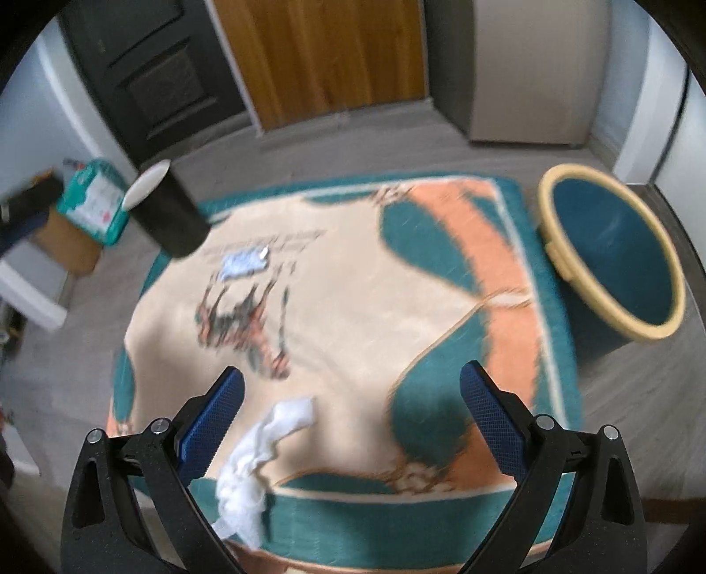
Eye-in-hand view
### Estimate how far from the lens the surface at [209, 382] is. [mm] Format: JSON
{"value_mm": 227}

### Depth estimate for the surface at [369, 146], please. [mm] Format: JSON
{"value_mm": 773}

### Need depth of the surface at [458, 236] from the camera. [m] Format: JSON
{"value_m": 0.262}

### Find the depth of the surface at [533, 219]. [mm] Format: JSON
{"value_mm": 255}

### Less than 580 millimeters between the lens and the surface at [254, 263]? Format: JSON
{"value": true}

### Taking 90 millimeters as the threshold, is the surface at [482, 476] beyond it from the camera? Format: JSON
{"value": true}

